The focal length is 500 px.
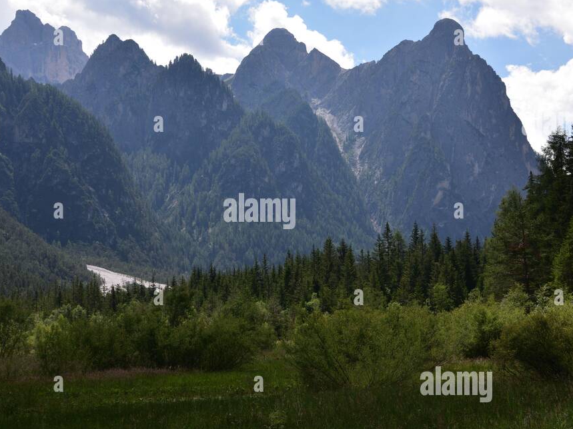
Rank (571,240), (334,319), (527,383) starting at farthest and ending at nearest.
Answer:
(571,240) > (334,319) > (527,383)

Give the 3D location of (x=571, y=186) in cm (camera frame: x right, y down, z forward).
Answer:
(3682, -346, 6792)

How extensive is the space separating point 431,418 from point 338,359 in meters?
8.60

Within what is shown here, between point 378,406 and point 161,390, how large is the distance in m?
16.1

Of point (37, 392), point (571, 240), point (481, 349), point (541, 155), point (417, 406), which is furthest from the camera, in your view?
point (541, 155)

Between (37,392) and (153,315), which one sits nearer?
(37,392)

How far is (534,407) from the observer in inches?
472

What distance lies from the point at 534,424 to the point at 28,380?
2762 centimetres

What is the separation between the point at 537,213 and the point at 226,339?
53.9 m

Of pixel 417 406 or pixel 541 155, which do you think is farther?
pixel 541 155

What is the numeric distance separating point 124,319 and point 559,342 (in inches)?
1213

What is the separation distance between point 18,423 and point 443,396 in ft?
42.5

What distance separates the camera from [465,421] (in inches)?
423

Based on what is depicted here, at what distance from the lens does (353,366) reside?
65.1 feet

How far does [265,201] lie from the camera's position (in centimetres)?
5671

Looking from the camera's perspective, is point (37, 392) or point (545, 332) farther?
point (37, 392)

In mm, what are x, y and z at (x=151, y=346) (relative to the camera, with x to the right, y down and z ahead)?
(-10240, 10000, 37245)

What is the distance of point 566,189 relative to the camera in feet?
225

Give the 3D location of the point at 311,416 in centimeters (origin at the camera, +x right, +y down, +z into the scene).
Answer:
(61, 499, 1222)

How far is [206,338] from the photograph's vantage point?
37659 mm

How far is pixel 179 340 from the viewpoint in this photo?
37081mm

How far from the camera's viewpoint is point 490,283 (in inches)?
2699

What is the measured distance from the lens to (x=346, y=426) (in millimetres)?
10869
